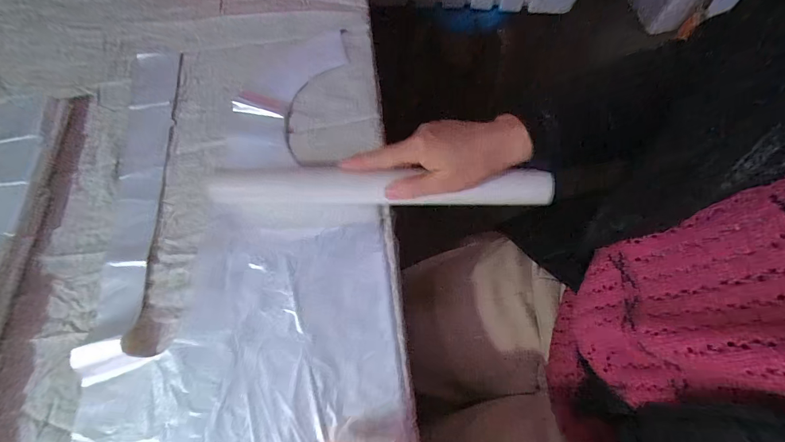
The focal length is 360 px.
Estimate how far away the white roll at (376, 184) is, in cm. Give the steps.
Opposite edges: (207, 184), (555, 188)
Real span ≈ 36.7 cm
Span in the image = √((555 - 207)² + (188 - 184)²) = 348 px
Depth = focal length × real span / span in the image = 360 × 36.7 / 348 = 38.0 cm
